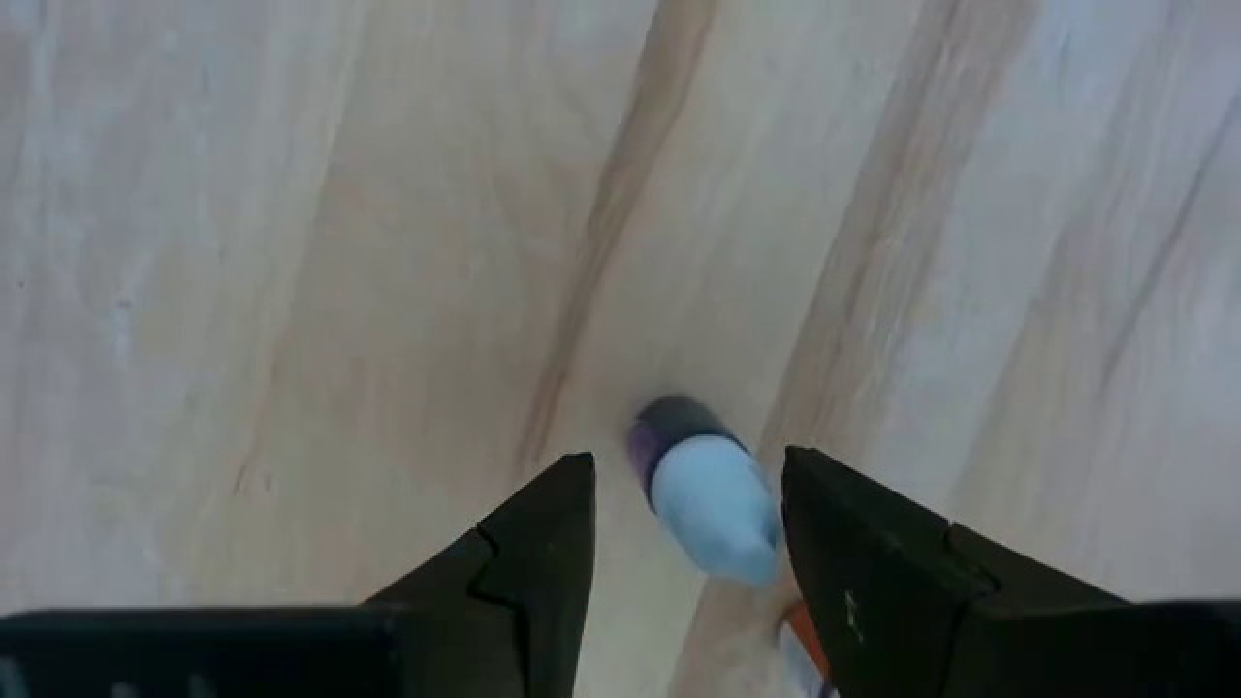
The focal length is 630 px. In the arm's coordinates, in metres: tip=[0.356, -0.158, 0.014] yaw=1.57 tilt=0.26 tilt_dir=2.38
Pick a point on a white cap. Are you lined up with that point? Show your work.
White cap: pixel (712, 508)
Where the gripper would land: (683, 464)
Error right in the image ≈ 0.000 m
Error up in the image ≈ -0.002 m
Image right, in the arm's axes = (cos(yaw), sin(yaw)) = (cos(1.57), sin(1.57)) = (0.001, 1.000)
Image up, in the arm's axes = (-sin(yaw), cos(yaw)) = (-1.000, 0.001)
Move = error right × image right + error up × image up = 0.000 × (0.001, 1.000) + (-0.002) × (-1.000, 0.001) = (0.002, 0.000) m
Target = tip + move = (0.356, -0.158) + (0.002, 0.000) = (0.358, -0.158) m
Length of the move = √(0.002² + 0.000²) = 0.002 m
Lined up (within 0.02 m)? 0.002 < 0.02, so yes
